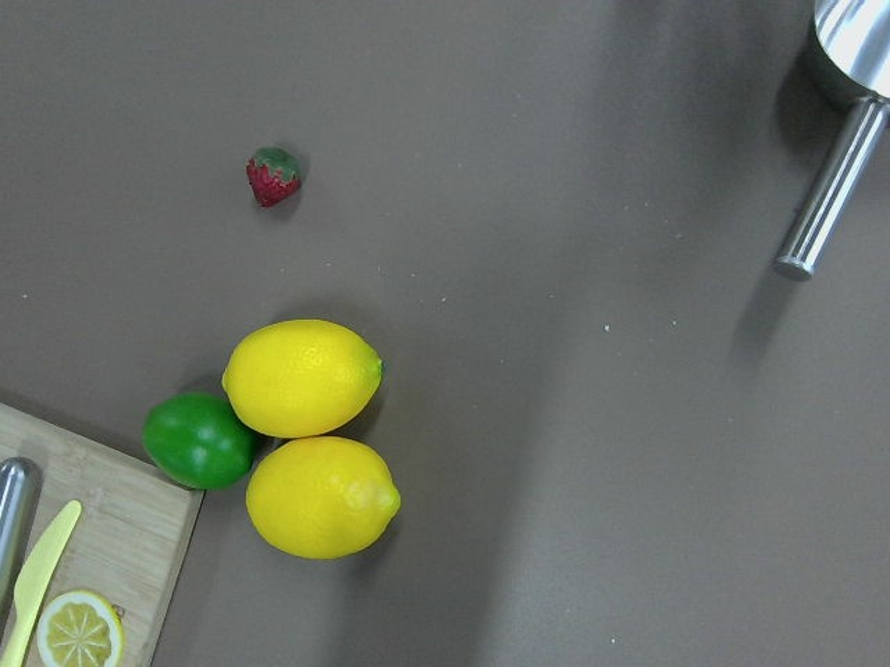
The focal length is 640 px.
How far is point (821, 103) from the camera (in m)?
0.356
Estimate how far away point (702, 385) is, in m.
0.359
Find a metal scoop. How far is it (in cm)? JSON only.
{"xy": [848, 52], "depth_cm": 32.1}
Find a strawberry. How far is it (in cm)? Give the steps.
Pixel: (273, 173)
Opposite edges: (263, 147), (282, 199)
Apparent size = sqrt((282 - 263)^2 + (199 - 147)^2) = 55 px
True size ≈ 3.3 cm
Distance from the camera = focal length * true size / apparent size = 640 * 3.3 / 55 = 38.4 cm
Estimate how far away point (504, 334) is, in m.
0.382
